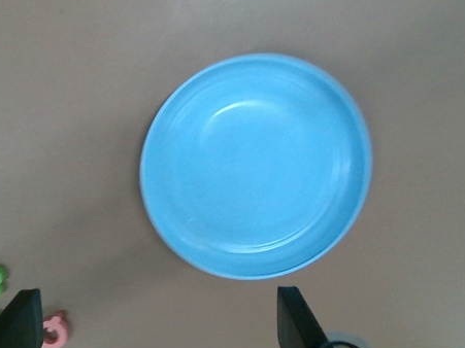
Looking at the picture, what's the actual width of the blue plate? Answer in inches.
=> 7.8
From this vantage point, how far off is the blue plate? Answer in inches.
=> 14.2
